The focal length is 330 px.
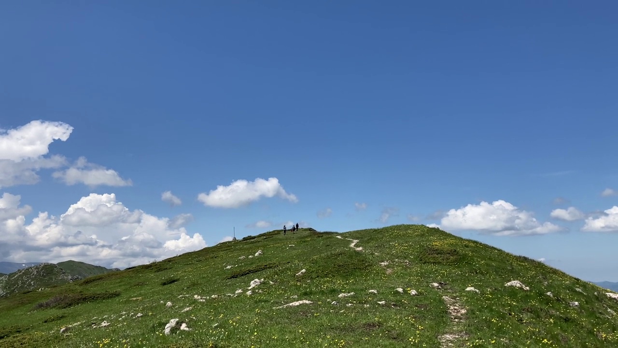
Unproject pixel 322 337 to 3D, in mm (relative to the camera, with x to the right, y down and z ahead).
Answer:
(860, 10217, 20938)

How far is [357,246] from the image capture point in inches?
2247

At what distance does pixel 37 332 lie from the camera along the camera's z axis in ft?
105

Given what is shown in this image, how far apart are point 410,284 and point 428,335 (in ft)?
41.9

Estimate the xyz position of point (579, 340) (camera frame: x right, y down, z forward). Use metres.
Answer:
(20.92, 12.82, 25.89)

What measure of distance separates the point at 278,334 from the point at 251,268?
29546 millimetres

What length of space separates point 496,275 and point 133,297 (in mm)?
47250

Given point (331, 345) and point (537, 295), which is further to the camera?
point (537, 295)

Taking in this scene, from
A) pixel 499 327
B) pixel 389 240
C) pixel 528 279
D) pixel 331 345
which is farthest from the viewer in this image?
pixel 389 240

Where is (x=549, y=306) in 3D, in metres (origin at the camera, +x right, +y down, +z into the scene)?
(22.50, 12.35, 31.31)

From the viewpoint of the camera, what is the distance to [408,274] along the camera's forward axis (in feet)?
128

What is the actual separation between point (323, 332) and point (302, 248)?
1634 inches

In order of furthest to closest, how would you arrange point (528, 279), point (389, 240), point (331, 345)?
point (389, 240), point (528, 279), point (331, 345)

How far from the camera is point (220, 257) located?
227ft

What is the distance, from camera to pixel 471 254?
45.4 metres

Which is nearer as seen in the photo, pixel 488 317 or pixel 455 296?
pixel 488 317

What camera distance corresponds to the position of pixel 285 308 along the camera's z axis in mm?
28234

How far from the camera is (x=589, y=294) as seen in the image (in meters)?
38.2

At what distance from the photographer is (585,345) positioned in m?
25.3

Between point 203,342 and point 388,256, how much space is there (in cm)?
3203

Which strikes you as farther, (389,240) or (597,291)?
(389,240)

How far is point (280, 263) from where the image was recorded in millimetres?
50875

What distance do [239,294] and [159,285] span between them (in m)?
22.9
